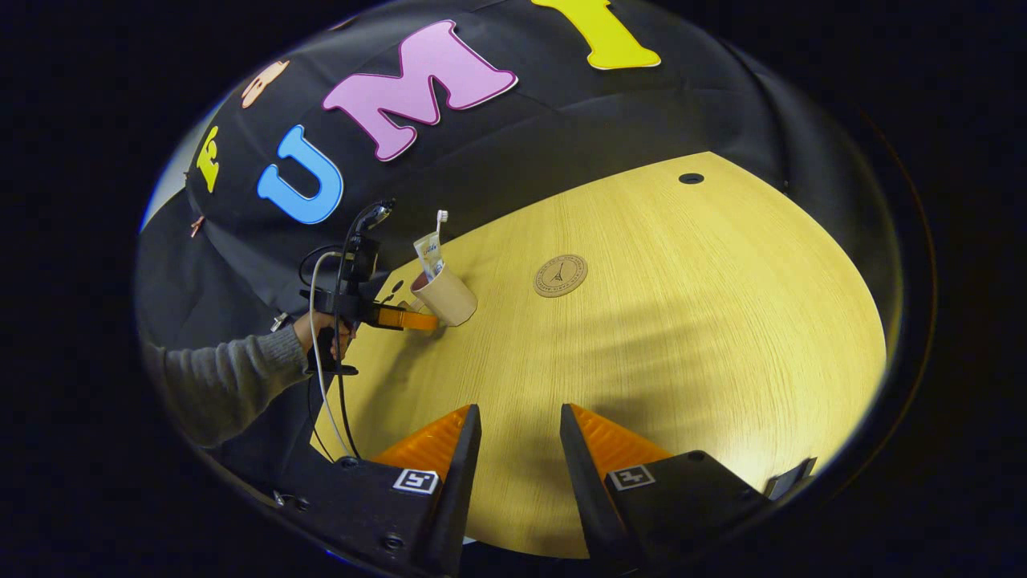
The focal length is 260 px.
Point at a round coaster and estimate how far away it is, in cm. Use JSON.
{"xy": [562, 274], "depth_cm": 39.1}
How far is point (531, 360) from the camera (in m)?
0.309
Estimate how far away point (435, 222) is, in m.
0.679
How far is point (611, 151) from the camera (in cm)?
46.9
